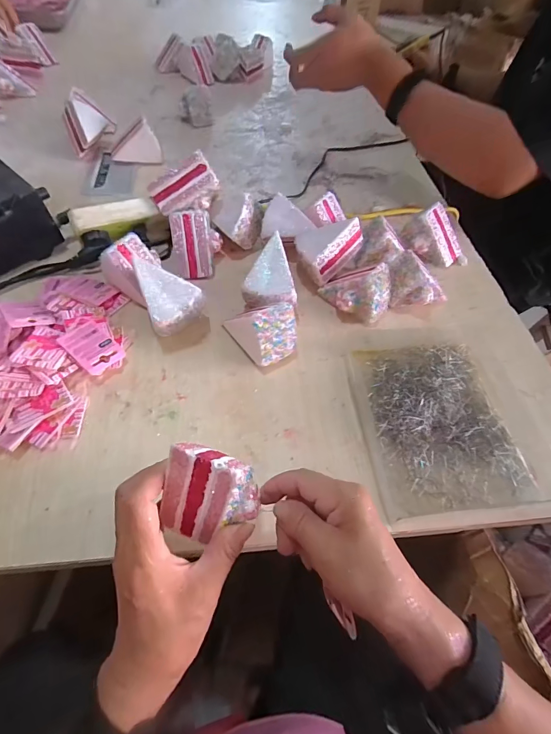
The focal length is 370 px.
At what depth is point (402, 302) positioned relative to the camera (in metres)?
0.497

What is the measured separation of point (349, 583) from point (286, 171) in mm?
729

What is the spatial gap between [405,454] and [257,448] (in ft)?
0.499

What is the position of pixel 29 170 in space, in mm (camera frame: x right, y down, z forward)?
(-436, -349, 654)

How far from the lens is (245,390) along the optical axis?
42.0 centimetres

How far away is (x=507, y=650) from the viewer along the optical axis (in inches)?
15.78

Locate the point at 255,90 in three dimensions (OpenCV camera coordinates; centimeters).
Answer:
(-5.3, -74.9, 99.5)

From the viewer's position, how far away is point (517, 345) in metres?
0.480

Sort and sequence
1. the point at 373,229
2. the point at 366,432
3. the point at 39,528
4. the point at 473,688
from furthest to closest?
the point at 373,229, the point at 366,432, the point at 39,528, the point at 473,688

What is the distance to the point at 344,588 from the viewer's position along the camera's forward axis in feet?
0.747

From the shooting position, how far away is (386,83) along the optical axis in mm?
587

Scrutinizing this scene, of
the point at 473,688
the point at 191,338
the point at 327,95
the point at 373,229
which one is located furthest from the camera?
the point at 327,95

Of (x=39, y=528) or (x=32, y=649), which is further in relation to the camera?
(x=32, y=649)

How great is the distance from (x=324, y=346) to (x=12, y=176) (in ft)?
1.561

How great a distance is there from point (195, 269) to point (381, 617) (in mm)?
444

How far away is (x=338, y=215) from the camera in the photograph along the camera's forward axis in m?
0.568

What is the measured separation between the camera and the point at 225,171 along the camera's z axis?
27.38 inches

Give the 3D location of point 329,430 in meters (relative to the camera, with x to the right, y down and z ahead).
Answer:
(0.059, 0.069, 0.401)

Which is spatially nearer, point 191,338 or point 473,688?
point 473,688

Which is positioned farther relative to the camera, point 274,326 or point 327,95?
point 327,95

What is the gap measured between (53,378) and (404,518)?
382mm

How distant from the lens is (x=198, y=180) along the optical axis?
1.674ft

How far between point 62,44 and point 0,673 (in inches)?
59.25
